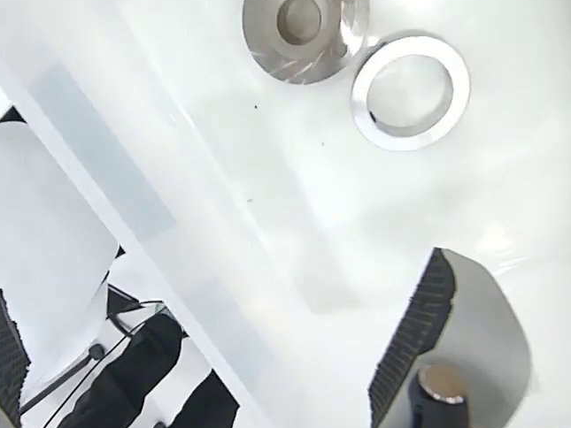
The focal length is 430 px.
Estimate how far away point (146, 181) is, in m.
0.27
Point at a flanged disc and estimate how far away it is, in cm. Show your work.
Pixel: (307, 26)
Edges: (243, 13), (368, 13)
Span in the image = 368 - 243 = 125 px
Actual span ≈ 5.5 cm
Depth = focal length × actual span / span in the image = 430 × 5.5 / 125 = 18.9 cm
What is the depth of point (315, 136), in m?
0.22
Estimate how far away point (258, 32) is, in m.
0.18
